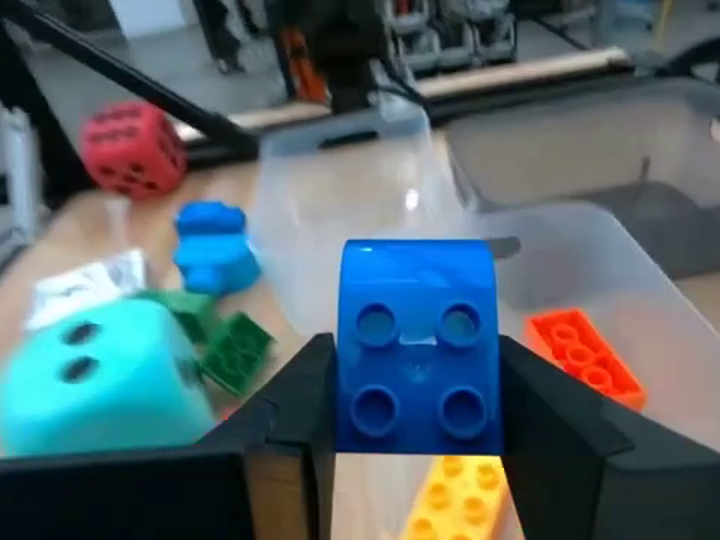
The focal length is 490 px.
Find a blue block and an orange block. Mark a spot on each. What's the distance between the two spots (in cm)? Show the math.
Blue block: pixel (417, 402), depth ~ 9.1 cm
Orange block: pixel (563, 338), depth ~ 25.8 cm
Difference across the image ~ 9.3 cm
Depth difference = 25.8 - 9.1 = 16.7 cm
Straight-line distance = sqrt(difference across the image**2 + depth difference**2) = sqrt(9.3**2 + 16.7**2) = 19.1 cm
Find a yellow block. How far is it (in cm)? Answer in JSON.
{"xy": [456, 510], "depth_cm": 19.3}
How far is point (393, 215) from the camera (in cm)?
42.7
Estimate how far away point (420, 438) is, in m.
0.09
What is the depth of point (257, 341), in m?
0.31
